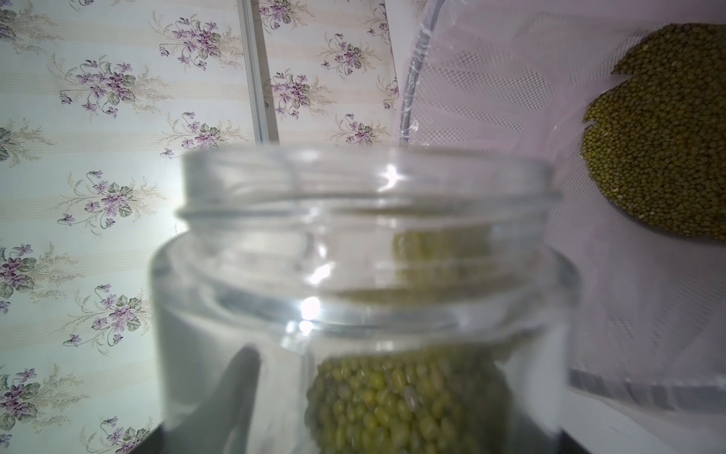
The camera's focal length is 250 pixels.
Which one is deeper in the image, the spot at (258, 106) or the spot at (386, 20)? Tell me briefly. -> That's the spot at (386, 20).
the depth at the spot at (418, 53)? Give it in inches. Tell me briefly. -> The spot at (418, 53) sits about 7.7 in away.
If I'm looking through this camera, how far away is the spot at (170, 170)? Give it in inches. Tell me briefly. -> About 22.2 in.
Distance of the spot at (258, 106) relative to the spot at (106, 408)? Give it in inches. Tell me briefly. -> About 25.7 in.
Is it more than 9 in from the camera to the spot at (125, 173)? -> Yes
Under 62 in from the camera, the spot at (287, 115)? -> Yes
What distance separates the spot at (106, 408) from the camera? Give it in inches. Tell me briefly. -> Somewhere near 18.9 in.
